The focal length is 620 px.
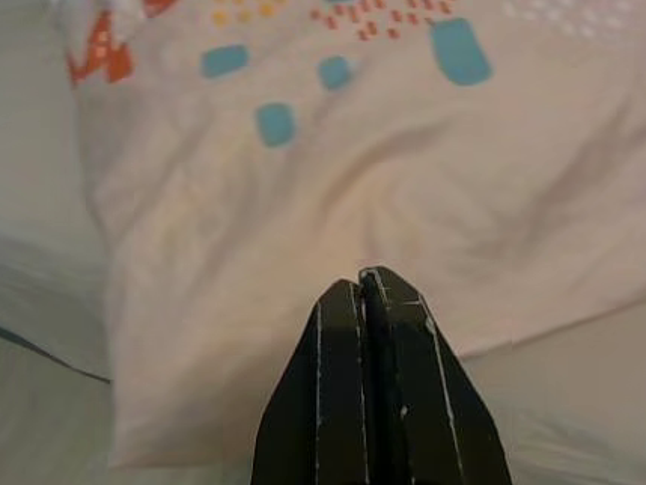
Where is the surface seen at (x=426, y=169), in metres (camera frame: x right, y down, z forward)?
(0.044, -0.031, 0.258)

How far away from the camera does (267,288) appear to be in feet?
0.868

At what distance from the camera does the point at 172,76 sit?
0.997 ft

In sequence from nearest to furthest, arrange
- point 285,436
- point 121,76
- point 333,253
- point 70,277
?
point 285,436 → point 333,253 → point 121,76 → point 70,277

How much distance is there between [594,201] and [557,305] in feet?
0.158

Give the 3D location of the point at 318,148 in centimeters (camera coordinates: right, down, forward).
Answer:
(-0.2, -4.1, 26.5)

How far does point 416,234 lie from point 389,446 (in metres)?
0.190

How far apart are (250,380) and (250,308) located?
31mm

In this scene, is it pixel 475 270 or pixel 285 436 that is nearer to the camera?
pixel 285 436

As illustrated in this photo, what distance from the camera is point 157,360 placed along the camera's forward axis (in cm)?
27.3

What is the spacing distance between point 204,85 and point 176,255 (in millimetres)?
84

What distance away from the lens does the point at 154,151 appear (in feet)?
0.969

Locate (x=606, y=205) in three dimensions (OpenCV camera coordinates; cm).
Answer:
(12.4, -1.6, 26.9)

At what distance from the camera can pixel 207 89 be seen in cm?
29.3

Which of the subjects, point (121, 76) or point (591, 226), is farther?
point (121, 76)

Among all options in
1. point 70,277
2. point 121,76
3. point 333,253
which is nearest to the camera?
point 333,253

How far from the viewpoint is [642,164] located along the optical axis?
271 millimetres

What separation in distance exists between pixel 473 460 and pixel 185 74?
0.884 ft

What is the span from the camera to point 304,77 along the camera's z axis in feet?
0.912

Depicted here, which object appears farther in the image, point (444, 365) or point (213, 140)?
point (213, 140)

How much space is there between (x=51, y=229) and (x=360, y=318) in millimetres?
424

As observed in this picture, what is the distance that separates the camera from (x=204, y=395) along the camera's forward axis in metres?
0.269

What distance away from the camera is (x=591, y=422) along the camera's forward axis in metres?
0.330
